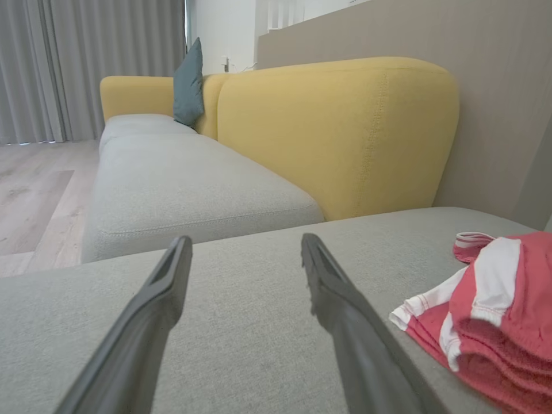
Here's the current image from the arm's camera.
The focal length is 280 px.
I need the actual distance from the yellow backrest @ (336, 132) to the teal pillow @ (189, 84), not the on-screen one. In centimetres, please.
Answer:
approx 132.3 centimetres
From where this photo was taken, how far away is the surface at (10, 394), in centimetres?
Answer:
The surface at (10, 394) sits about 17.6 centimetres away.
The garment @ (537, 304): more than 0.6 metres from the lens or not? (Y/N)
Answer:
N
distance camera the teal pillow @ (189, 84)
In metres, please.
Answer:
Roughly 1.710 metres from the viewpoint.
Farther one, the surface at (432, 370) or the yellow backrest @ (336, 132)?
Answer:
The yellow backrest @ (336, 132), it's more distant.
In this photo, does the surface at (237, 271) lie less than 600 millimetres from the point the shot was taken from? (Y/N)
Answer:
Y
